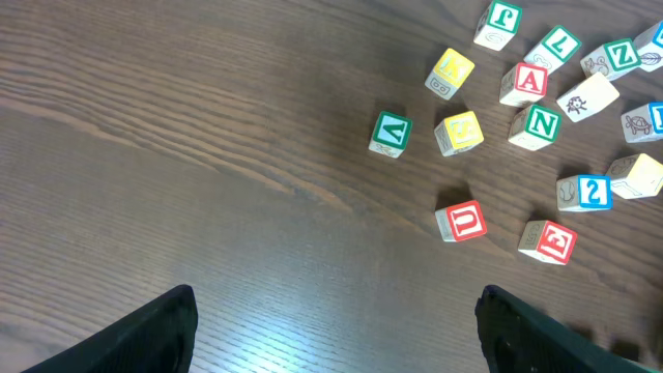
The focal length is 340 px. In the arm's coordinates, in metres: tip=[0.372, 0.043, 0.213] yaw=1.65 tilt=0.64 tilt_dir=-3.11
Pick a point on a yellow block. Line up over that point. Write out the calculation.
Yellow block: pixel (454, 67)
Going straight down, the gripper lands at: (323, 266)
Gap right in the picture ~ 0.118 m
Gap up in the picture ~ 0.182 m
Picture right, in the arm's axes = (cos(yaw), sin(yaw)) = (cos(1.65), sin(1.65)) = (-0.079, 0.997)
Picture up, in the arm's axes = (-sin(yaw), cos(yaw)) = (-0.997, -0.079)
Move = gap right * picture right + gap up * picture up = 0.118 * (-0.079, 0.997) + 0.182 * (-0.997, -0.079) = (-0.191, 0.103) m
Goal = tip + move = (0.372, 0.043) + (-0.191, 0.103) = (0.181, 0.146) m
Distance to move = sqrt((-0.191)**2 + 0.103**2) = 0.217 m
Lined up before moving (within 0.02 m)? 0.217 >= 0.02, so no
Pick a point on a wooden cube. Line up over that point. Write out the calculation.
Wooden cube: pixel (549, 238)
Going straight down, the gripper lands at: (323, 266)
Gap right in the picture ~ 0.195 m
Gap up in the picture ~ 0.026 m
Picture right, in the arm's axes = (cos(yaw), sin(yaw)) = (cos(1.65), sin(1.65)) = (-0.079, 0.997)
Picture up, in the arm's axes = (-sin(yaw), cos(yaw)) = (-0.997, -0.079)
Move = gap right * picture right + gap up * picture up = 0.195 * (-0.079, 0.997) + 0.026 * (-0.997, -0.079) = (-0.041, 0.192) m
Goal = tip + move = (0.372, 0.043) + (-0.041, 0.192) = (0.331, 0.235) m
Distance to move = sqrt((-0.041)**2 + 0.192**2) = 0.196 m
Lined up before moving (within 0.02 m)? 0.196 >= 0.02, so no
